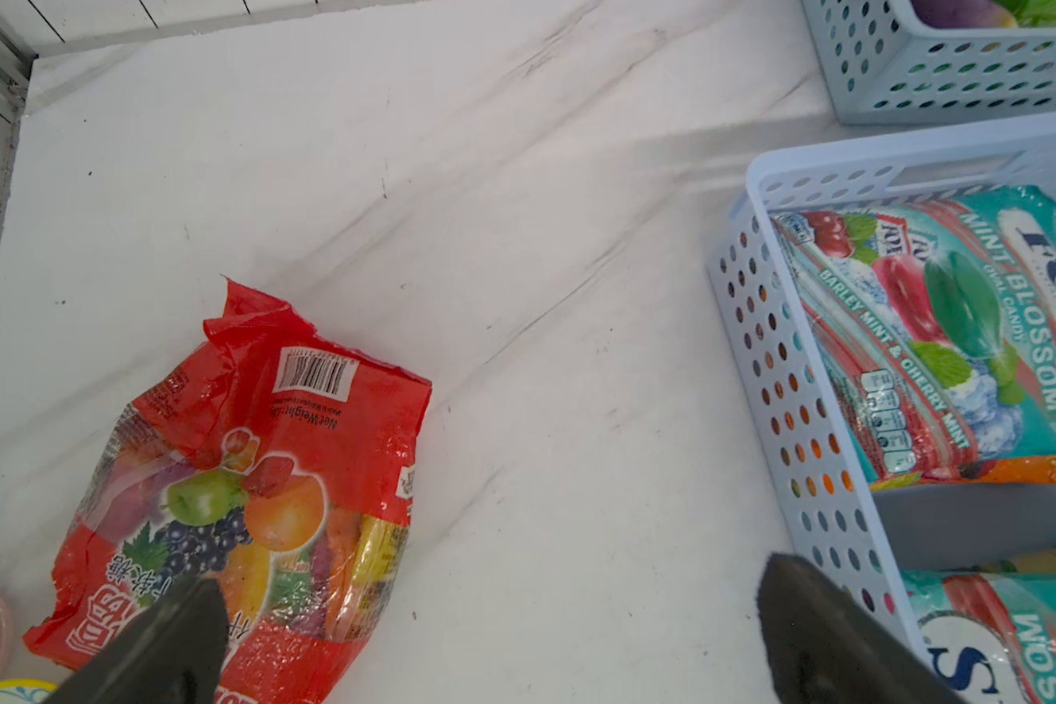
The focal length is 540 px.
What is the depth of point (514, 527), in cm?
28.4
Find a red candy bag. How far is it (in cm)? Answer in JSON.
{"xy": [251, 485], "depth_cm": 24.3}
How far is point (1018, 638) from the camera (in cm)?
21.4
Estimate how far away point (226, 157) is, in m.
0.373
